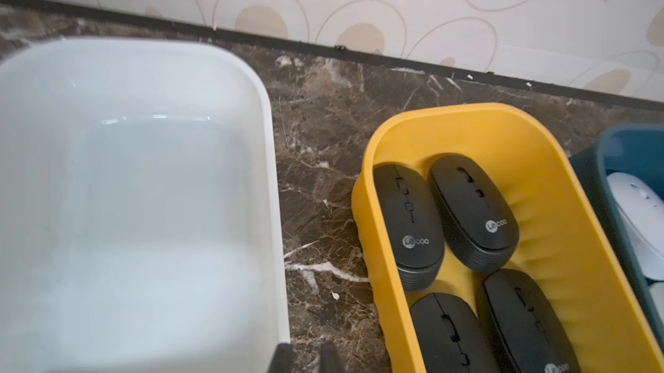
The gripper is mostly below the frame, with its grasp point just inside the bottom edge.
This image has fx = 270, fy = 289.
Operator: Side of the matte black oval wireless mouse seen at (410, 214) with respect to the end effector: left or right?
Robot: With the gripper as reference, the matte black oval wireless mouse seen at (410, 214) sits to the right.
